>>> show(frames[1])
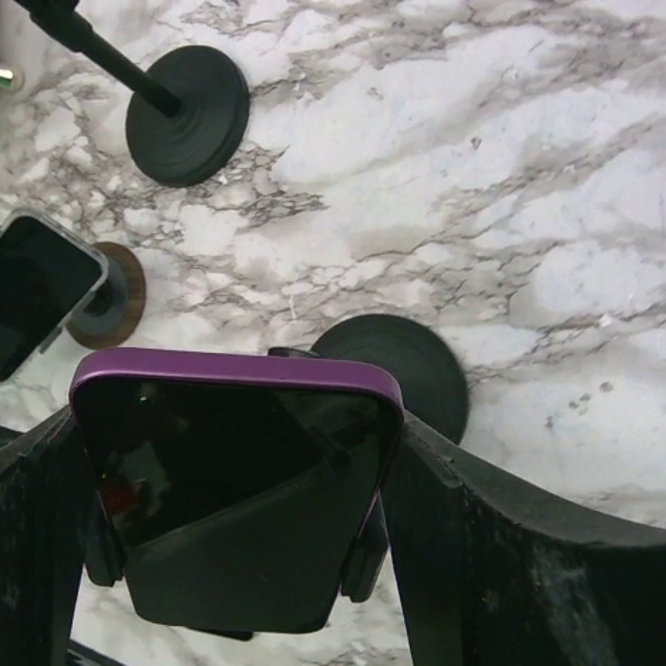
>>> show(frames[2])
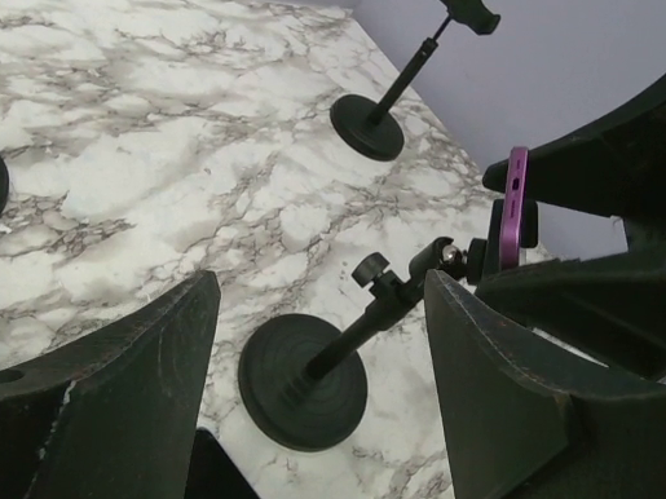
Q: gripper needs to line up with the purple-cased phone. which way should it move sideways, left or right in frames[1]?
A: Left
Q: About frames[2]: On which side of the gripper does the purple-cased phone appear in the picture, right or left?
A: Right
